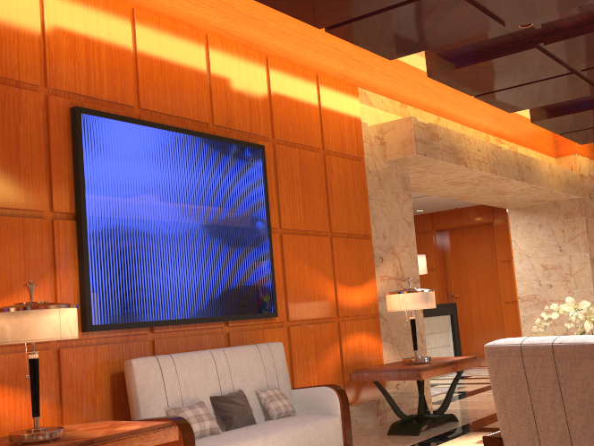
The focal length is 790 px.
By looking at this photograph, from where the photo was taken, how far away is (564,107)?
9.66 meters

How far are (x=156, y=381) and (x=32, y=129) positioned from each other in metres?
1.76

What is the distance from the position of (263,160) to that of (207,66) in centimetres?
91

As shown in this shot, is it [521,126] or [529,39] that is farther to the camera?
[521,126]

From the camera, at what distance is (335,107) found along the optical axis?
25.9 ft

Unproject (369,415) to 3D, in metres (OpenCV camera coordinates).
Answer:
(0.70, 1.87, 7.71)

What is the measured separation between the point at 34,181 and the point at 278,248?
8.15 ft

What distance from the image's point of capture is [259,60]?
694cm

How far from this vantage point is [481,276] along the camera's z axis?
16236 mm

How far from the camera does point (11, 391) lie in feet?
14.8

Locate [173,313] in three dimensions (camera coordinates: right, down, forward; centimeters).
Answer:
(-87, 64, 558)

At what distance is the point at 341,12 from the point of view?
19.0ft

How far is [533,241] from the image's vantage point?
549 inches

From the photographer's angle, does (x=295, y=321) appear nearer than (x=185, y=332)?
No

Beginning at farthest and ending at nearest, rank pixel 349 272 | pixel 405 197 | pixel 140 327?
pixel 405 197 > pixel 349 272 > pixel 140 327

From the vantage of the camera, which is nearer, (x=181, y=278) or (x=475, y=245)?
(x=181, y=278)

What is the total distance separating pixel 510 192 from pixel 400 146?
13.3 feet

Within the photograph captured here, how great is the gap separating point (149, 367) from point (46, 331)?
52.3 inches

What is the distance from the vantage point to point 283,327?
6.73 meters

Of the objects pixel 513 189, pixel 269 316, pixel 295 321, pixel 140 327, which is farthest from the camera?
pixel 513 189

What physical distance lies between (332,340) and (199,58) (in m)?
2.81

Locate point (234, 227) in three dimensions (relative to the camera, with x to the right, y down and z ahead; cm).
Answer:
(-49, 4, 627)

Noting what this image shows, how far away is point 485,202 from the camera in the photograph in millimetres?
13104
